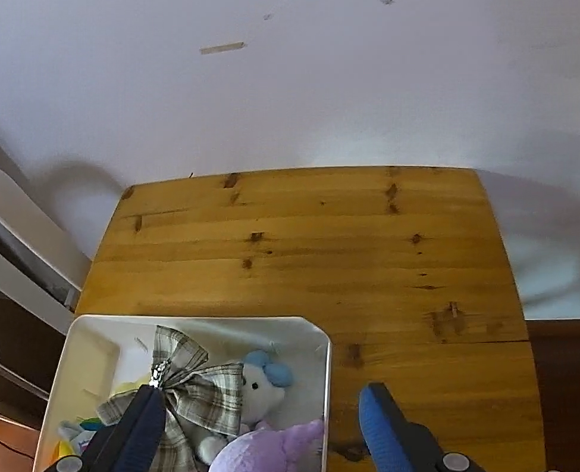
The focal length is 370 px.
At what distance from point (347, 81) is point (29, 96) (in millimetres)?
565

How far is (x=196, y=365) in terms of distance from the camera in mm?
335

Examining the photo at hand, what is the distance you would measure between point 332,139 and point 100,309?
0.46 metres

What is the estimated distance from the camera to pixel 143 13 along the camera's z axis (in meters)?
0.43

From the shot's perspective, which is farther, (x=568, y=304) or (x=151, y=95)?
(x=568, y=304)

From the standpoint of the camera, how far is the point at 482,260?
0.46 m

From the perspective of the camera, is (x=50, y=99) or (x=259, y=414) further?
(x=50, y=99)

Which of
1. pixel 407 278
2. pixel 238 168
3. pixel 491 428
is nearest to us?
pixel 491 428

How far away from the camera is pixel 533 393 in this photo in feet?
1.09

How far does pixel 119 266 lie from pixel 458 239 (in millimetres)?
525

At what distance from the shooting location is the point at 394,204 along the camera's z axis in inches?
21.25

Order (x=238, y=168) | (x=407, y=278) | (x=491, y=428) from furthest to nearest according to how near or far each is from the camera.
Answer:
1. (x=238, y=168)
2. (x=407, y=278)
3. (x=491, y=428)

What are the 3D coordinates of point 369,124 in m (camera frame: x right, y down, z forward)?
(0.125, -0.175, 0.548)

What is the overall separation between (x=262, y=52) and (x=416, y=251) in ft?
1.15

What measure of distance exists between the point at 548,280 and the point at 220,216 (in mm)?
815

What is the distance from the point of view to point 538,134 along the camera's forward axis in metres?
0.49

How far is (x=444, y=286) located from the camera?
44.1 cm

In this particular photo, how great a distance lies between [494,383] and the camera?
1.155ft

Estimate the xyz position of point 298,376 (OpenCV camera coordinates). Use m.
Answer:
(0.012, 0.157, 0.391)

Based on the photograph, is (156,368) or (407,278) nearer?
(156,368)

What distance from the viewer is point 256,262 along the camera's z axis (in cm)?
51.3

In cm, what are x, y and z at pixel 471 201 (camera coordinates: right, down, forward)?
(28.2, -5.9, 51.9)

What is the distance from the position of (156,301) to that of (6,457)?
4.492 ft
